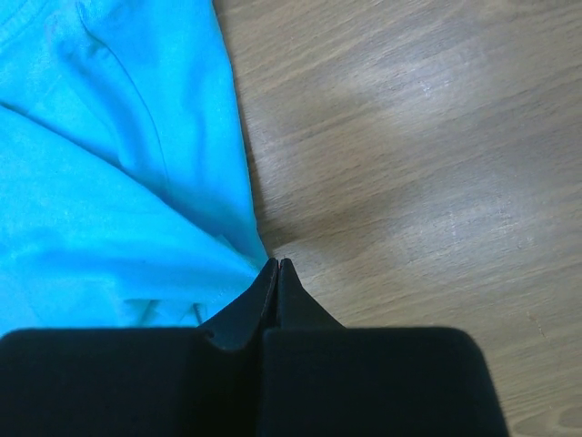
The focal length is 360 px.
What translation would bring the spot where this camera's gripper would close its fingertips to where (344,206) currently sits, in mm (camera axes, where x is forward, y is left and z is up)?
(33, -32, 27)

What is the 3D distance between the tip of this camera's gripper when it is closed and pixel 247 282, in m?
0.039

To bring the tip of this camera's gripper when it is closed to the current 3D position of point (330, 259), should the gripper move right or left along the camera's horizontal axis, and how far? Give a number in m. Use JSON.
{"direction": "right", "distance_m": 0.026}

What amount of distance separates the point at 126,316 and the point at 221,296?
0.193 ft

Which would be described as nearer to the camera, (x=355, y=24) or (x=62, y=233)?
(x=355, y=24)

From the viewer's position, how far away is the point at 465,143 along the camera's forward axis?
0.166 metres

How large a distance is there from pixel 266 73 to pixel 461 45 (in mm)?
89

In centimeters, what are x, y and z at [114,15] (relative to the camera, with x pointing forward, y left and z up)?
(15.1, 7.7, 8.8)

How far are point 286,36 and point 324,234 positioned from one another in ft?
0.320

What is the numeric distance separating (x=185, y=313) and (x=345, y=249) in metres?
0.097

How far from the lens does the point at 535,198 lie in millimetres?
167

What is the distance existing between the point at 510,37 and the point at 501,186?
0.212 ft

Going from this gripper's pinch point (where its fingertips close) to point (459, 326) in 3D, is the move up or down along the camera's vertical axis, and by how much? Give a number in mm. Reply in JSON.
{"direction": "down", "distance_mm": 37}

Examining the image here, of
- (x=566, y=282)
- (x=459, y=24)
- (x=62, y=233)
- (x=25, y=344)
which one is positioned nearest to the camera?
(x=25, y=344)

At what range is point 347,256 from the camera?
0.618 ft

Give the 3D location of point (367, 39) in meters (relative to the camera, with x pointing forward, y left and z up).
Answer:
(0.161, -0.034, 0.082)

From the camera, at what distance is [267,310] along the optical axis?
93 mm

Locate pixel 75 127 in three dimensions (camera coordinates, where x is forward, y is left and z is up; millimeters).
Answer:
(189, 117, 50)

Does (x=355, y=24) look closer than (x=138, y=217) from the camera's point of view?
Yes

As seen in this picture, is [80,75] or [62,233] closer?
[80,75]

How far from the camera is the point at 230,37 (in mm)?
170

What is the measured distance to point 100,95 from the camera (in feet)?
0.573

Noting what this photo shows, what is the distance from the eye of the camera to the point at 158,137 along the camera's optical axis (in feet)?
0.592

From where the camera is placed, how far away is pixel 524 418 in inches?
7.73

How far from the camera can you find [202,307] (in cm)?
20.0

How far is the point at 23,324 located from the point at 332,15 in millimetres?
256

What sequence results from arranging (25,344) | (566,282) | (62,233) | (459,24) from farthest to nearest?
(62,233) > (566,282) > (459,24) > (25,344)
